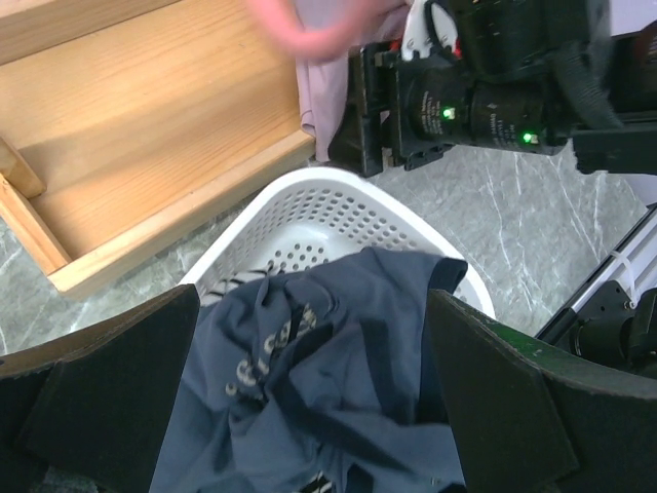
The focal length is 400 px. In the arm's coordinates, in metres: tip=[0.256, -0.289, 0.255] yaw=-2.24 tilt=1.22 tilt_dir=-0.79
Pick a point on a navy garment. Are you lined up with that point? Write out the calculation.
Navy garment: pixel (309, 377)
Going straight down, the gripper lands at: (256, 334)
Gap right in the picture ≈ 0.032 m
Gap up in the picture ≈ -0.027 m
Picture right, in the arm's axes = (cos(yaw), sin(yaw)) = (cos(-2.24), sin(-2.24)) = (-0.620, -0.784)
Picture up, in the arm's axes = (-sin(yaw), cos(yaw)) = (0.784, -0.620)
Move = gap right * picture right + gap up * picture up = 0.032 * (-0.620, -0.784) + (-0.027) * (0.784, -0.620) = (-0.041, -0.008) m
Goal = tip + move = (0.256, -0.289) + (-0.041, -0.008) = (0.215, -0.297) m
Length of the move = sqrt((-0.041)^2 + (-0.008)^2) = 0.042 m
Lined up (within 0.02 m)? 0.042 >= 0.02, so no
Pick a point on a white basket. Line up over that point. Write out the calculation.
White basket: pixel (315, 216)
Going straight down, the gripper lands at: (256, 334)
Gap right in the picture ≈ 0.059 m
Gap up in the picture ≈ 0.123 m
Picture right, in the arm's axes = (cos(yaw), sin(yaw)) = (cos(-2.24), sin(-2.24)) = (-0.620, -0.784)
Picture up, in the arm's axes = (-sin(yaw), cos(yaw)) = (0.784, -0.620)
Move = gap right * picture right + gap up * picture up = 0.059 * (-0.620, -0.784) + 0.123 * (0.784, -0.620) = (0.060, -0.123) m
Goal = tip + move = (0.256, -0.289) + (0.060, -0.123) = (0.316, -0.412) m
Length of the move = sqrt(0.060^2 + (-0.123)^2) = 0.137 m
Already lined up (within 0.02 m)? 0.137 >= 0.02, so no
